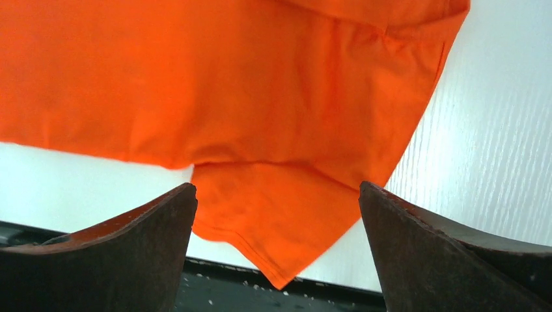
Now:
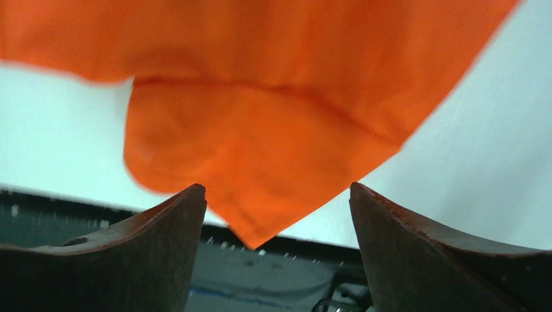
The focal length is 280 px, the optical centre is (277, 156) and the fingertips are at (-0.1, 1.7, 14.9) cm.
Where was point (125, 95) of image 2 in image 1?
[188, 176]
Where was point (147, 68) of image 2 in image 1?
[202, 157]
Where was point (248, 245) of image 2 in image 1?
[274, 286]
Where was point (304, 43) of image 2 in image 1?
[296, 132]
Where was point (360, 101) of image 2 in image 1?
[337, 166]
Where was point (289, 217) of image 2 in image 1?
[303, 260]
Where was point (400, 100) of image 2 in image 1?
[362, 162]
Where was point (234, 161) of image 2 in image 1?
[259, 216]
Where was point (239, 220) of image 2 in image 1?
[266, 265]
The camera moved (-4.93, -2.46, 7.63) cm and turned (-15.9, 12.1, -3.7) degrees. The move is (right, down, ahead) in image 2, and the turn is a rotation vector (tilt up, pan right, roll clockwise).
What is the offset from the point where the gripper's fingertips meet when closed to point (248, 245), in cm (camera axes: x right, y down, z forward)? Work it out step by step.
Match in image 1: (274, 286)
Lens distortion: small
Corrected for the turn = (274, 286) rotated by (15.9, -12.1, 3.7) degrees = (211, 200)
Disparity in y = 200 - 245 = -45 px
Pixels from centre = 200 - 156 = 44 px
Depth = (focal length * move down - pixels from centre * move ahead) / disparity = (280 * (-2.46) - 44 * 7.63) / (-45) = (-688.8 - 335.72) / (-45) = -1024.52 / (-45) = 22.8 cm
Right of the camera = (x - centre x) * depth / focal length = (248 - 277) * 22.8 / 280 = -2.4 cm
Down from the camera = (y - centre y) * depth / focal length = (245 - 156) * 22.8 / 280 = 7.2 cm
From the fingertips = (right, down, depth) - fingertips = (-2.4, 7.2, 22.8) - (-0.1, 1.7, 14.9) = (-2.3, 5.5, 7.9) cm
Between the fingers? no
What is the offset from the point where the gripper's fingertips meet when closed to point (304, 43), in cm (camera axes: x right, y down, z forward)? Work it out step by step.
Match in image 1: (296, 132)
Lens distortion: small
Corrected for the turn = (296, 132) rotated by (15.9, -12.1, 3.7) degrees = (240, 48)
Disparity in x = 240 - 304 = -64 px
Pixels from centre = 240 - 277 = -37 px
Depth = (focal length * move right - pixels from centre * move ahead) / disparity = (280 * (-4.93) - (-37) * 7.63) / (-64) = (-1380.4 - (-282.31)) / (-64) = -1098.09 / (-64) = 17.2 cm
Right of the camera = (x - centre x) * depth / focal length = (304 - 277) * 17.2 / 280 = 1.7 cm
Down from the camera = (y - centre y) * depth / focal length = (43 - 156) * 17.2 / 280 = -6.9 cm
From the fingertips = (right, down, depth) - fingertips = (1.7, -6.9, 17.2) - (-0.1, 1.7, 14.9) = (1.8, -8.6, 2.3) cm
Between the fingers? no
